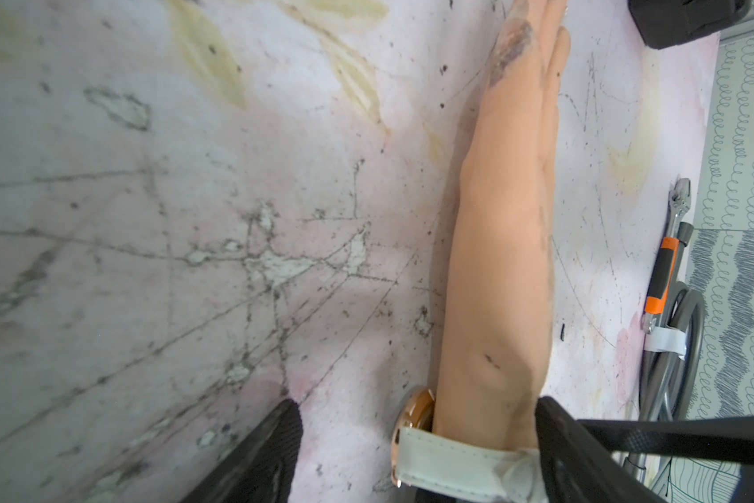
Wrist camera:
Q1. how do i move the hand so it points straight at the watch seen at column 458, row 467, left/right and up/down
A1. 14 mm to the right, 20 mm down.

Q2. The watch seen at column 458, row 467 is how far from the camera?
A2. 101 mm.

